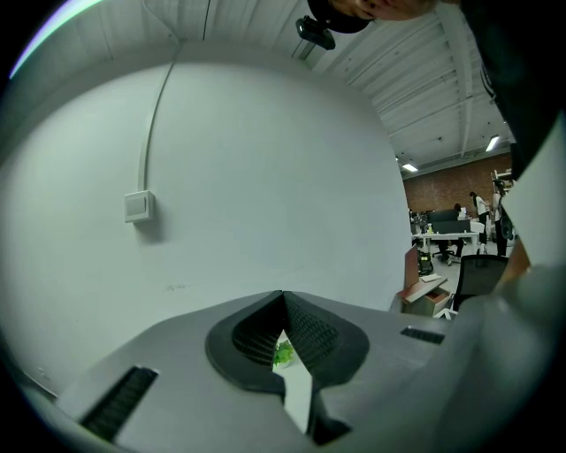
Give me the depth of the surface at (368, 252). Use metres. 0.733 m
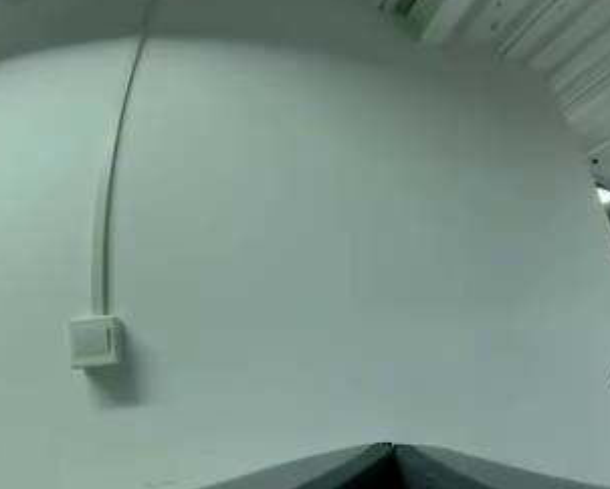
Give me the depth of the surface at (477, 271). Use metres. 0.766 m
